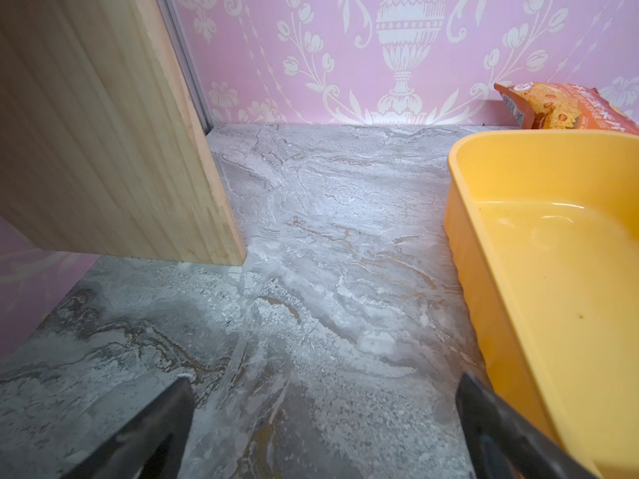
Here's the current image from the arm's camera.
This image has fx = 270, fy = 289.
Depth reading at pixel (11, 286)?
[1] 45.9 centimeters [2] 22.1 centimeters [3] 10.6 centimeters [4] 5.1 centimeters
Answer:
[2]
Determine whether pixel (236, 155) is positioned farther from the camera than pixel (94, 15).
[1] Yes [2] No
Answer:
[1]
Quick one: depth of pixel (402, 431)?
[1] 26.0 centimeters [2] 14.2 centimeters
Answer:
[2]
